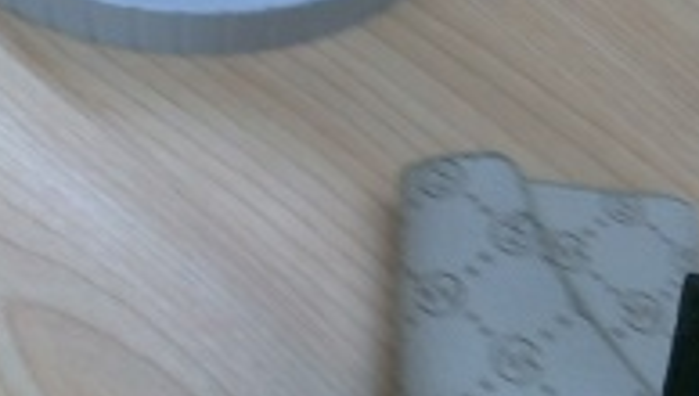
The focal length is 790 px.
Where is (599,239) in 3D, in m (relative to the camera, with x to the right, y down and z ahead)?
(0.049, 0.009, 0.162)

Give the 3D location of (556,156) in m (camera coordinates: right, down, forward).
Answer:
(0.047, -0.009, 0.191)

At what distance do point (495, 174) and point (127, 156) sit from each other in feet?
0.255

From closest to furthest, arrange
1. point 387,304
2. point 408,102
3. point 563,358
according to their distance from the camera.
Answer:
point 563,358 → point 387,304 → point 408,102

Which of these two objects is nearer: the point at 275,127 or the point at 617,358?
the point at 617,358

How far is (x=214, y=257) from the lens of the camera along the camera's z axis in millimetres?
164

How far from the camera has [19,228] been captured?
158 millimetres

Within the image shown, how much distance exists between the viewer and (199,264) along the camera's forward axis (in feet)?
0.533

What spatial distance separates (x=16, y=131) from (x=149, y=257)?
0.138 feet

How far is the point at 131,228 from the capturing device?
0.534ft

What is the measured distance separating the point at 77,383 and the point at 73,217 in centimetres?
3.6

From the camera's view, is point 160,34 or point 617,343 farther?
point 160,34

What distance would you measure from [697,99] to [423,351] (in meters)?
0.109

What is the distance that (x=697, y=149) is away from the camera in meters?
0.200

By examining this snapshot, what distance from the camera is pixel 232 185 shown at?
172 mm

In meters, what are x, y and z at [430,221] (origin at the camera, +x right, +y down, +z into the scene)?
(0.015, 0.005, 0.155)

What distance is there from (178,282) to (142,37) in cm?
5.8

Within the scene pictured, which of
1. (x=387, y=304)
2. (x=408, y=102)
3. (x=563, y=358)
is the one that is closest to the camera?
(x=563, y=358)

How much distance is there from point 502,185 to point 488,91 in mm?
46

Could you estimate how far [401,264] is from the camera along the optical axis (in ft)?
0.513

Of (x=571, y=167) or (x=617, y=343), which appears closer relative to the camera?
(x=617, y=343)

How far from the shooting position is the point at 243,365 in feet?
0.510

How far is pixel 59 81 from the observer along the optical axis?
0.174 meters
